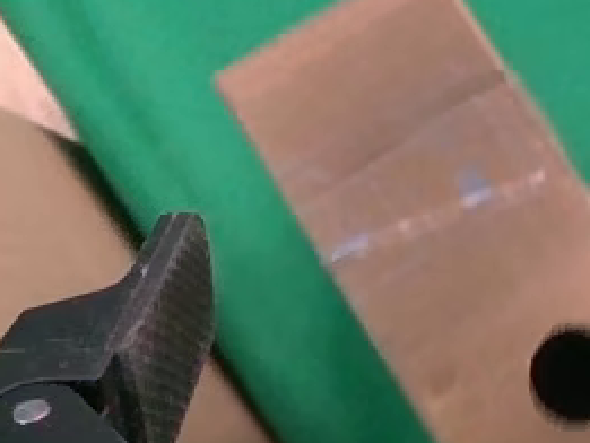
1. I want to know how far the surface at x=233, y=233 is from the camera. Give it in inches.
It's 17.1 in away.
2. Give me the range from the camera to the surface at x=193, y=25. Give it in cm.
The surface at x=193, y=25 sits about 44.1 cm away.
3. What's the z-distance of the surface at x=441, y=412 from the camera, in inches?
Close to 7.1 in.
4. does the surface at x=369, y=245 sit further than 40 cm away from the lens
no
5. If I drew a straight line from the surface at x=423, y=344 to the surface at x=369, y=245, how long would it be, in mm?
They're about 21 mm apart.
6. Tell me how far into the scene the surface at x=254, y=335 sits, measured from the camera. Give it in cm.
The depth is 43.4 cm.
